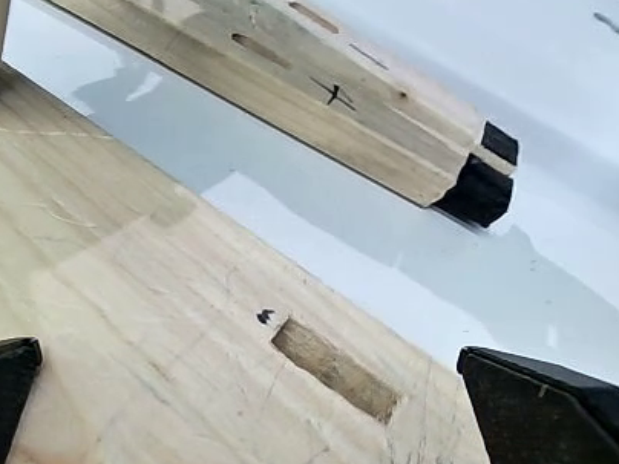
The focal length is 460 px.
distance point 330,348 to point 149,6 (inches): 7
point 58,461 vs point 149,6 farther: point 149,6
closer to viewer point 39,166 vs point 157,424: point 157,424
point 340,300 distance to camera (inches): 5
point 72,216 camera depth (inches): 5
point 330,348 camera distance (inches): 5
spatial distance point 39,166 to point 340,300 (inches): 4
